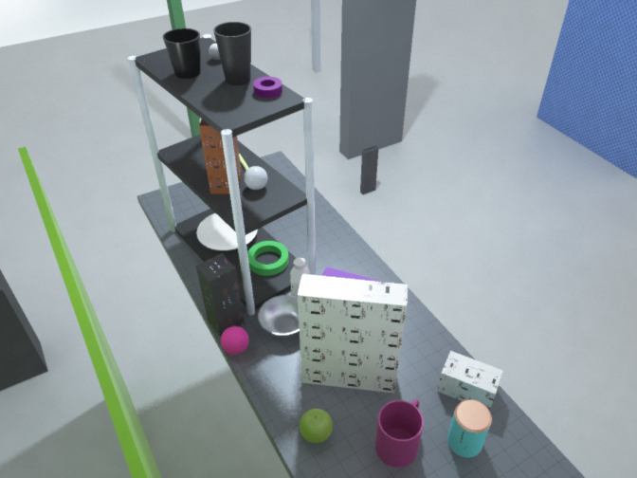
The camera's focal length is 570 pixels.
Prompt: Work out how far the ball at (234, 340) is from the camera's viewpoint.
Response: 1.35 m.

Prompt: Work out how far the surface at (356, 261) is from the camera's viewpoint.
Response: 1.62 m.

Prompt: Work out how far the box at (220, 293) is from the camera's viewpoint.
Response: 1.34 m.

Prompt: Work out how far the bowl at (280, 316) is from the camera's viewpoint.
Response: 1.47 m.

Prompt: Work out how far the surface at (43, 196) is from the camera's viewpoint.
Response: 1.43 m.

Prompt: Work out how far the surface at (325, 335) is from the camera's viewpoint.
Response: 1.19 m.

Prompt: Camera-to-surface at (333, 292) range?
Response: 1.12 m.

